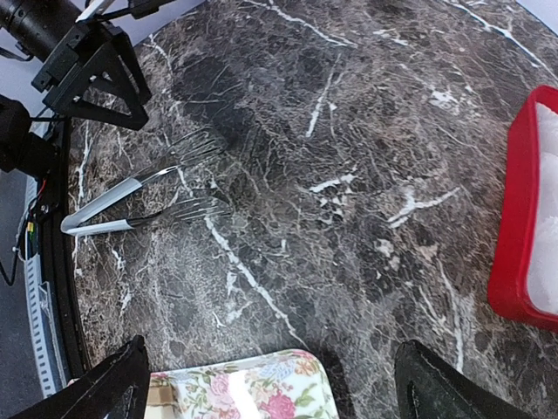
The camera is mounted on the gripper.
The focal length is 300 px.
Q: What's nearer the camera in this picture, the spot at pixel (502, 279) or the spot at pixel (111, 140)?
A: spot at pixel (502, 279)
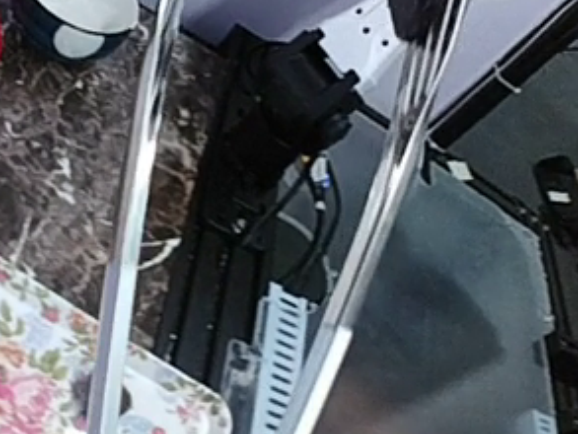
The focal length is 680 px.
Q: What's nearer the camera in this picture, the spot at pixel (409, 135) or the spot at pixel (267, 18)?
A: spot at pixel (409, 135)
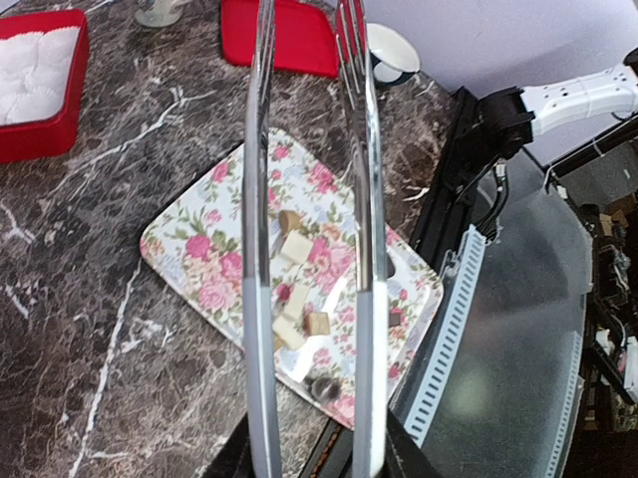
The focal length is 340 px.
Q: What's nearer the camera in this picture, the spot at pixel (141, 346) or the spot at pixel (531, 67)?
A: spot at pixel (141, 346)
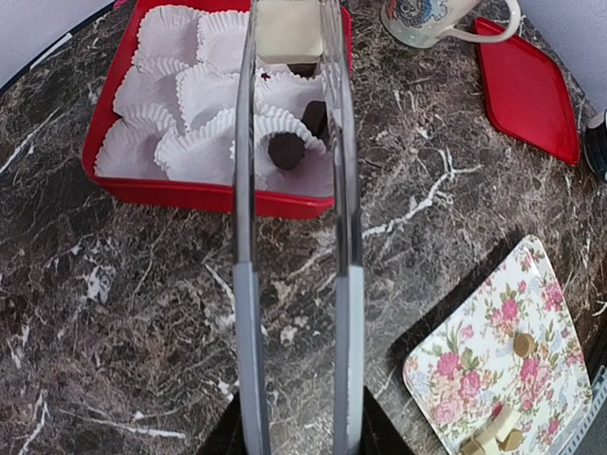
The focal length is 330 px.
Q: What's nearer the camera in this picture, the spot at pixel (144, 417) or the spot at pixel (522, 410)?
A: spot at pixel (144, 417)
